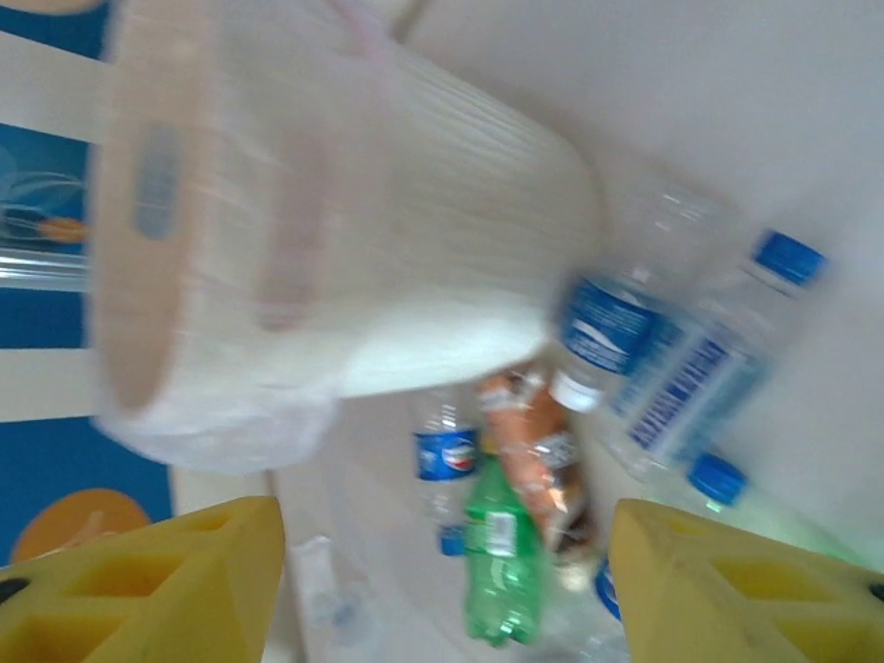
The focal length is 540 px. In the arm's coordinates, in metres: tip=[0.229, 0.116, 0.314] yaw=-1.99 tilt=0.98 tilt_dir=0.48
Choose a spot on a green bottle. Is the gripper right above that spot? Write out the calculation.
Green bottle: at (504, 549)
Where the gripper would land: (868, 423)
Error right in the image ≈ -0.217 m
Error up in the image ≈ -0.109 m
Image right, in the arm's axes = (cos(yaw), sin(yaw)) = (cos(-1.99), sin(-1.99)) = (-0.407, -0.913)
Image up, in the arm's axes = (-sin(yaw), cos(yaw)) = (0.913, -0.407)
Move = error right × image right + error up × image up = -0.217 × (-0.407, -0.913) + (-0.109) × (0.913, -0.407) = (-0.011, 0.242) m
Goal = tip + move = (0.229, 0.116) + (-0.011, 0.242) = (0.218, 0.358) m
Distance to move = √((-0.011)² + 0.242²) = 0.242 m
Lined up (within 0.02 m)? 0.242 ≥ 0.02, so no
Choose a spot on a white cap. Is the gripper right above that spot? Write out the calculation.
White cap: at (578, 397)
Where the gripper would land: (868, 423)
Error right in the image ≈ -0.154 m
Error up in the image ≈ 0.009 m
Image right, in the arm's axes = (cos(yaw), sin(yaw)) = (cos(-1.99), sin(-1.99)) = (-0.407, -0.913)
Image up, in the arm's axes = (-sin(yaw), cos(yaw)) = (0.913, -0.407)
Move = error right × image right + error up × image up = -0.154 × (-0.407, -0.913) + 0.009 × (0.913, -0.407) = (0.071, 0.137) m
Goal = tip + move = (0.229, 0.116) + (0.071, 0.137) = (0.300, 0.253) m
Distance to move = √(0.071² + 0.137²) = 0.154 m
Lined up (within 0.02 m)? 0.154 ≥ 0.02, so no
